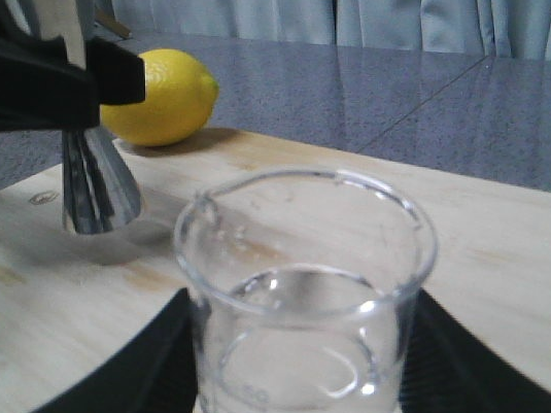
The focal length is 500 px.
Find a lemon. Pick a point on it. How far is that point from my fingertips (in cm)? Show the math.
Where the fingertips would meet: at (308, 322), depth ~ 11.7 cm
Lemon: at (181, 88), depth ~ 33.4 cm
Ahead = object depth - fingertip depth = 33.4 - 11.7 = 21.7 cm
Right of the fingertips ~ -8.3 cm
Down from the fingertips ~ -9.6 cm
Straight-line distance = sqrt(ahead**2 + right**2 + down**2) = sqrt(21.7**2 + (-8.3)**2 + (-9.6)**2) = 25.1 cm
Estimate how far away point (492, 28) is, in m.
0.556
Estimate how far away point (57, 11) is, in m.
0.191
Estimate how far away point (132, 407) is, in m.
0.072
